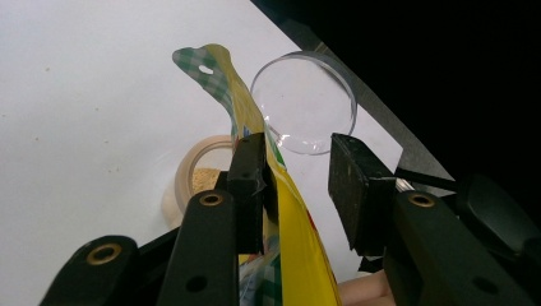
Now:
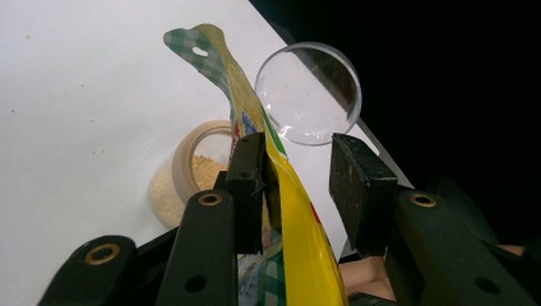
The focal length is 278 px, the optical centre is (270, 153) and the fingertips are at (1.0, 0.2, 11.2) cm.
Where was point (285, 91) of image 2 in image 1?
[281, 101]
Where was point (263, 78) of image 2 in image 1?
[258, 91]
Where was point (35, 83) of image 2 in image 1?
[55, 111]
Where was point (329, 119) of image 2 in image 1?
[327, 126]
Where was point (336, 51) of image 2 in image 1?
[330, 61]
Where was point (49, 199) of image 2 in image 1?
[71, 217]
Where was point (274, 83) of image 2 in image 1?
[271, 95]
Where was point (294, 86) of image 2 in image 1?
[290, 95]
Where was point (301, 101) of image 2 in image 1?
[299, 109]
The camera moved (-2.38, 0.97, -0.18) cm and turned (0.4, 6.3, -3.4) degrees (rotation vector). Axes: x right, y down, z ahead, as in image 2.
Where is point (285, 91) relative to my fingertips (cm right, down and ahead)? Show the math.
Match in image 1: (281, 101)
Lens distortion: small
Corrected for the turn = (281, 101) rotated by (-0.4, -6.3, 3.4) degrees = (253, 103)
Disparity in x = 253 - 285 = -32 px
Pixels from centre = 253 - 270 = -17 px
Depth = (focal length * move right - pixels from centre * move ahead) / disparity = (278 * (-2.38) - (-17) * (-0.18)) / (-32) = (-661.64 - 3.06) / (-32) = -664.7 / (-32) = 20.8 cm
Right of the camera = (x - centre x) * depth / focal length = (285 - 270) * 20.8 / 278 = 1.1 cm
Down from the camera = (y - centre y) * depth / focal length = (91 - 153) * 20.8 / 278 = -4.6 cm
Offset = (right, down, depth) - fingertips = (1.1, -4.6, 20.8) - (1.0, 0.2, 11.2) = (0.1, -4.8, 9.6) cm
Between the fingers? no
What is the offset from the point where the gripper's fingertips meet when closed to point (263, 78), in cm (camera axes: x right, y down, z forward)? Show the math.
Match in image 1: (258, 91)
Lens distortion: small
Corrected for the turn = (258, 91) rotated by (-0.4, -6.3, 3.4) degrees = (231, 91)
Disparity in x = 231 - 263 = -32 px
Pixels from centre = 231 - 270 = -39 px
Depth = (focal length * move right - pixels from centre * move ahead) / disparity = (278 * (-2.38) - (-39) * (-0.18)) / (-32) = (-661.64 - 7.02) / (-32) = -668.66 / (-32) = 20.9 cm
Right of the camera = (x - centre x) * depth / focal length = (263 - 270) * 20.9 / 278 = -0.5 cm
Down from the camera = (y - centre y) * depth / focal length = (78 - 153) * 20.9 / 278 = -5.6 cm
Offset = (right, down, depth) - fingertips = (-0.5, -5.6, 20.9) - (1.0, 0.2, 11.2) = (-1.5, -5.8, 9.7) cm
Between the fingers? no
